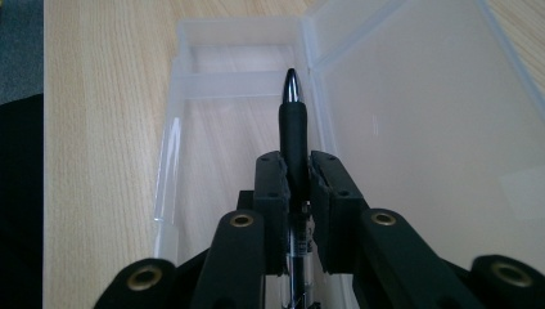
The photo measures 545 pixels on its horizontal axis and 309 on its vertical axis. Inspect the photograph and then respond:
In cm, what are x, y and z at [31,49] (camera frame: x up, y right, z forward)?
(36.6, -84.2, 97.2)

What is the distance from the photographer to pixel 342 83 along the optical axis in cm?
16.6

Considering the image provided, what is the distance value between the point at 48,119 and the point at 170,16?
0.325ft

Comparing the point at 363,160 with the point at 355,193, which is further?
the point at 363,160

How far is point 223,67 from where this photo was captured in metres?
0.17

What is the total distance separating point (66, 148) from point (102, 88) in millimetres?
40

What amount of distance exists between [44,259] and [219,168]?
0.279 feet

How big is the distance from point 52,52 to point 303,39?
15.9 cm

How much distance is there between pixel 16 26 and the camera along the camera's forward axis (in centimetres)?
102.1

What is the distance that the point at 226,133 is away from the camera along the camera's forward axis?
0.492ft

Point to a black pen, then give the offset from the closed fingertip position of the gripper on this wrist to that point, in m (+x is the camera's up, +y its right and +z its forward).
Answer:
(294, 131), offset (0.014, -0.001, -0.018)

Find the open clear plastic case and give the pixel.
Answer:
[411,121]

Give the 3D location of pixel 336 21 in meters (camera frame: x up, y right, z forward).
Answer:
(0.090, 0.044, 0.189)

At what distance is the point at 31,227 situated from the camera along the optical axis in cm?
20.8

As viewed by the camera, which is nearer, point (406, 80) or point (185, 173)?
point (185, 173)

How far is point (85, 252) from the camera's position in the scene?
4.84 inches

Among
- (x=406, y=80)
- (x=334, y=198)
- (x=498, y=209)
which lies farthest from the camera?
(x=406, y=80)

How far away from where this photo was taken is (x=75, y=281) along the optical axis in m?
0.12

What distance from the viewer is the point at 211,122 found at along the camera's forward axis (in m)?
0.15
